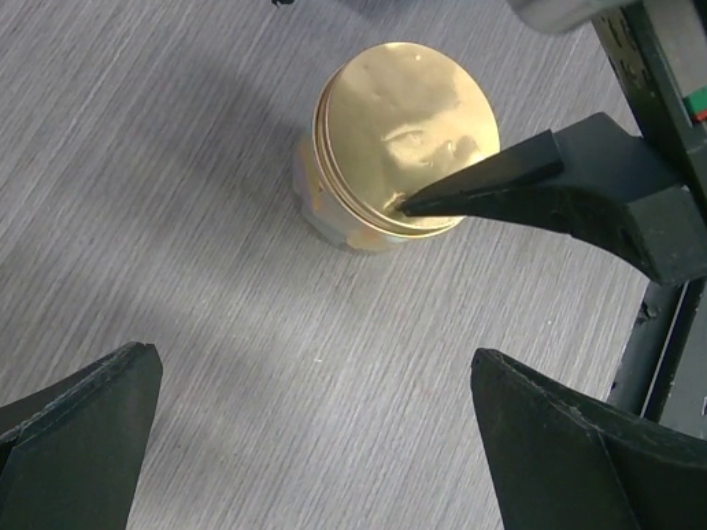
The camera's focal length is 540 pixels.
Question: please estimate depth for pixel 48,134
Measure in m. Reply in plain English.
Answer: Seen from the camera, pixel 48,134 lies at a depth of 0.240m.

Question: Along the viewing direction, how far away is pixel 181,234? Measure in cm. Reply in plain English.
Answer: Along the camera's viewing axis, pixel 181,234 is 25.4cm out.

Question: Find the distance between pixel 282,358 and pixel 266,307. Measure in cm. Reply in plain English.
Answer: From pixel 282,358 to pixel 266,307 it is 2.6cm.

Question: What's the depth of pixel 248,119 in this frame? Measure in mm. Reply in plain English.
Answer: From the viewpoint of this photo, pixel 248,119 is 274mm away.

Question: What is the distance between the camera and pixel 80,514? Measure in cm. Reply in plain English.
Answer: Pixel 80,514 is at a depth of 9.6cm.

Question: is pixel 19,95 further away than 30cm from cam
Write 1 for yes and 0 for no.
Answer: 0

